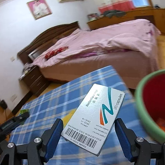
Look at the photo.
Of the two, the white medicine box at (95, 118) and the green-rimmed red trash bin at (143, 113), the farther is the green-rimmed red trash bin.
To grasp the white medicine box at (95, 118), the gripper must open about 0.045 m.
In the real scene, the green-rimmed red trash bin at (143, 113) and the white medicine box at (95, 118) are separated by 0.123 m, point to point.
